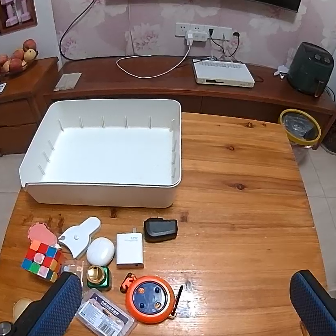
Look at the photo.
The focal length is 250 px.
1. Set the gripper width for the white charger block seen at (129, 249): how wide is it, in inches? Round it. Tell me briefly.
Measured across, the white charger block seen at (129, 249) comes to 2 inches.
2. Estimate depth: the empty white bin seen at (102, 194). Use inches. Round it. Tell me briefly.
The empty white bin seen at (102, 194) lies at roughly 16 inches from the camera.
3. How far away from the viewer does the black adapter seen at (161, 230) sit, in inches? Round it. Tell me briefly.
The camera is separated from the black adapter seen at (161, 230) by 17 inches.
